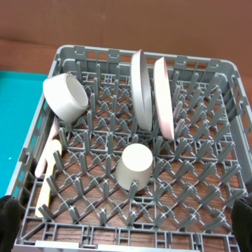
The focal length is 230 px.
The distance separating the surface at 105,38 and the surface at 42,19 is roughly 20.4 cm.
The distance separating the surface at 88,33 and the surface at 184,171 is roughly 51.1 cm.
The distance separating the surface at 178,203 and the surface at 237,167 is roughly 15.8 cm.
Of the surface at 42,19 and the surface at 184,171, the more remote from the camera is the surface at 42,19.
